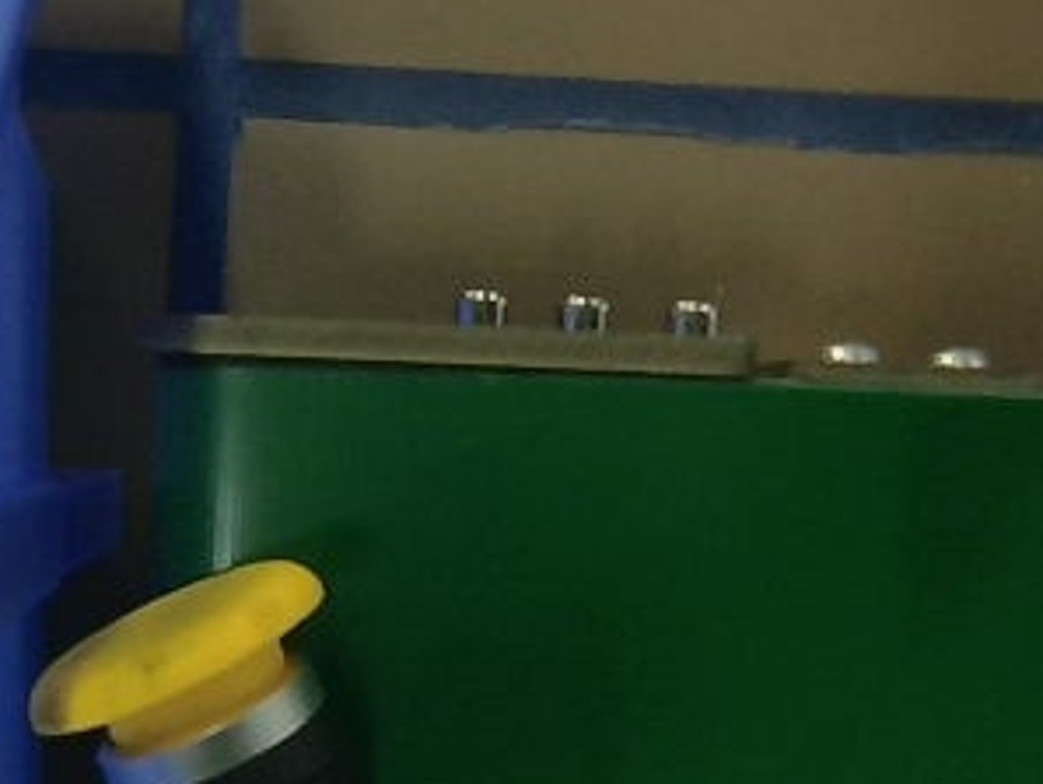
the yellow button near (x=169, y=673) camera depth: 8.1 inches
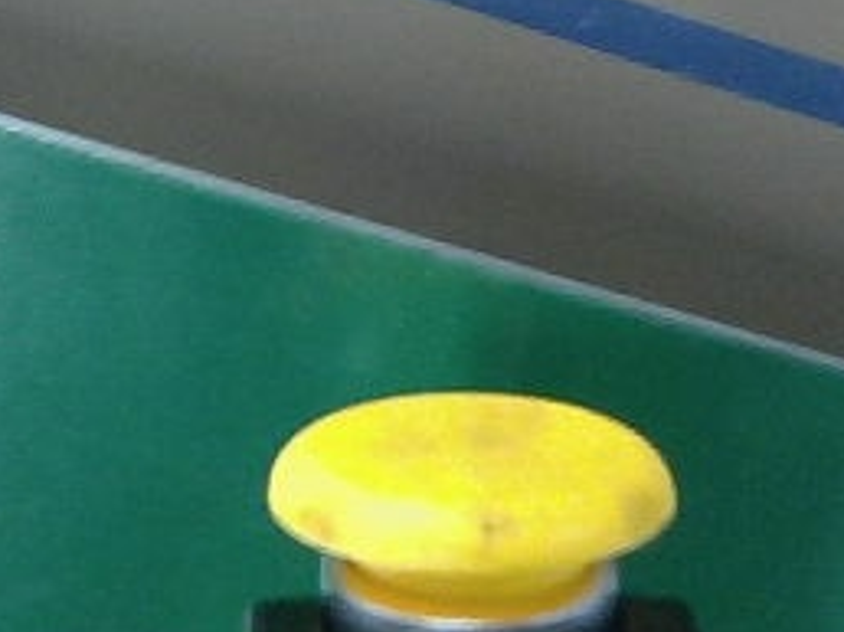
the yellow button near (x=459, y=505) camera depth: 5.7 inches
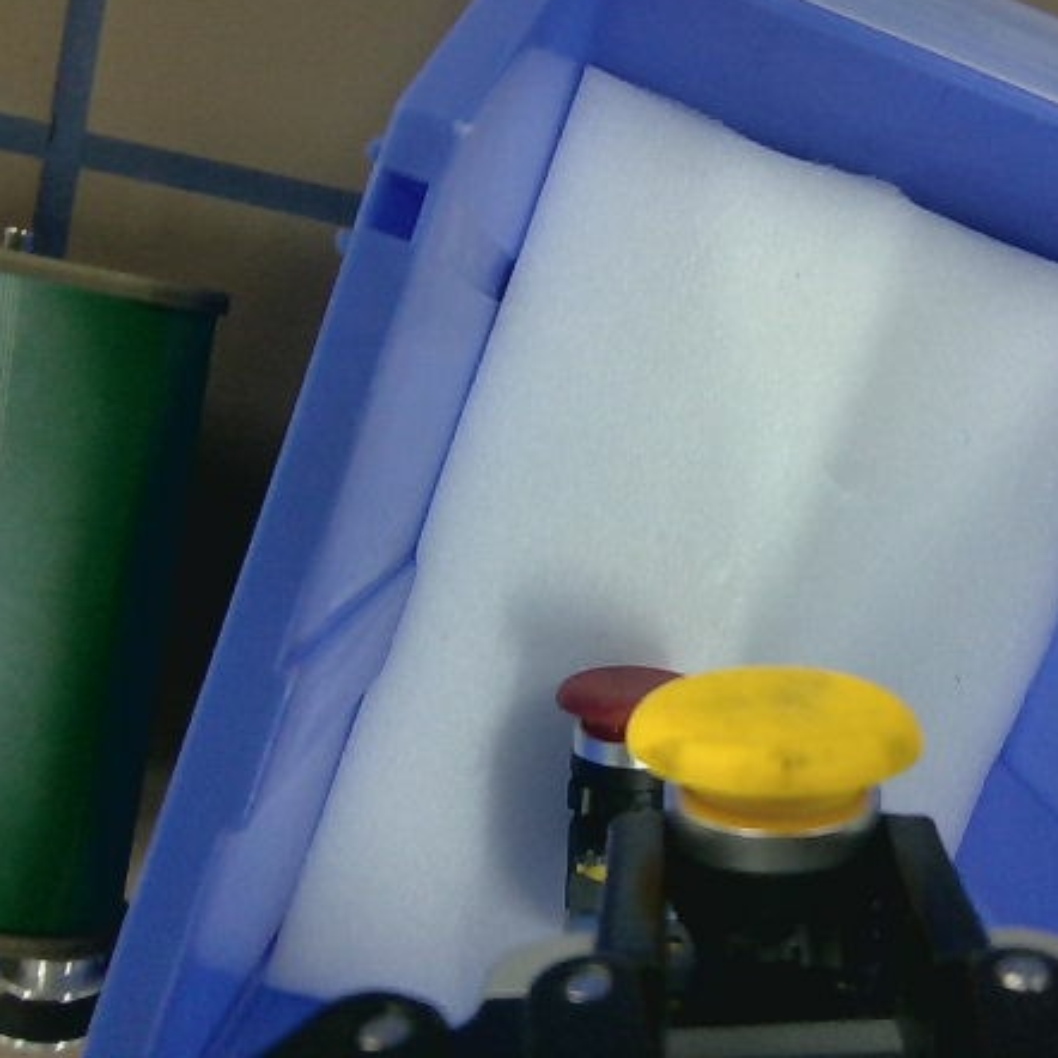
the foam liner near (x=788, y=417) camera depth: 11.9 inches
